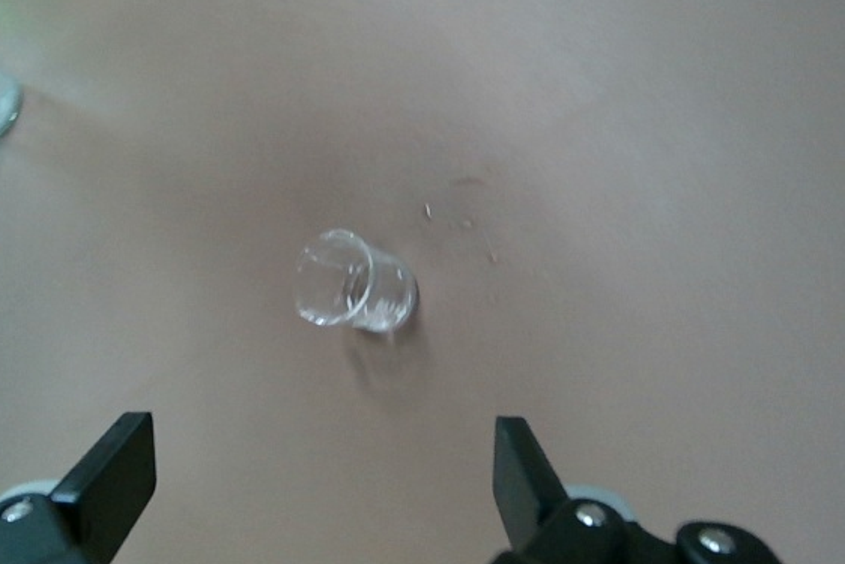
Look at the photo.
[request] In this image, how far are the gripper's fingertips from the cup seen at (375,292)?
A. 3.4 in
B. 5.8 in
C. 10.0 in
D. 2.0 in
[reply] B. 5.8 in
